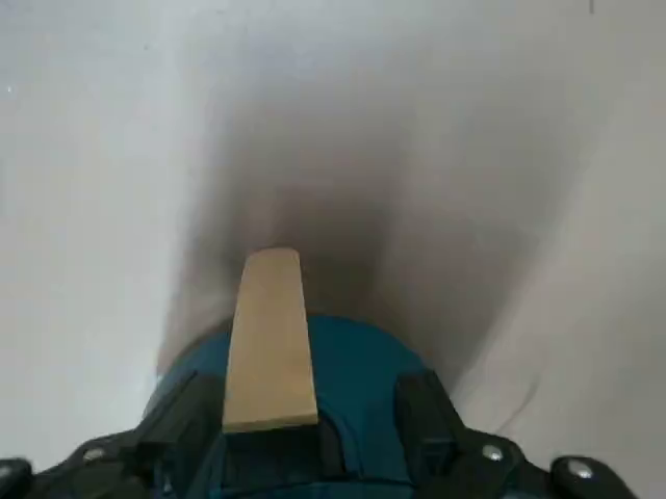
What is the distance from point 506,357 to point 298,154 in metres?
0.237

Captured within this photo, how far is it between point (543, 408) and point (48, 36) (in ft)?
1.466

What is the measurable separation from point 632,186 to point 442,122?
0.148 m

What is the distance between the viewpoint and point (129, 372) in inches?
11.48

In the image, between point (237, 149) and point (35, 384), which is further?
point (35, 384)

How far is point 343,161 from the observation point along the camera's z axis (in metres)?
0.242

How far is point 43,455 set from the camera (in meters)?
0.316

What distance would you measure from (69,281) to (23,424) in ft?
0.450

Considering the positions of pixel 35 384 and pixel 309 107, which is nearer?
pixel 309 107

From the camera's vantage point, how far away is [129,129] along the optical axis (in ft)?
0.720

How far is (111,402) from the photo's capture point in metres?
0.302

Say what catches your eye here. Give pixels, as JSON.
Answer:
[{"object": "flat tan wooden handle", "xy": [273, 338]}, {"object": "curved green drawer", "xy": [354, 368]}]

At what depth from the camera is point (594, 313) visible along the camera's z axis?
32.1 cm

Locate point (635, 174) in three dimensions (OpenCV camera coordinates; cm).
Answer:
(20.3, -5.4, 27.0)

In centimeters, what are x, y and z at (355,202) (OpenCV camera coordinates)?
(1.2, -3.3, 25.4)

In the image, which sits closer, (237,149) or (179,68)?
(179,68)

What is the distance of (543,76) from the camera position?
0.767 feet

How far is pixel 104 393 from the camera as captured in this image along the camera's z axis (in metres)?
0.297
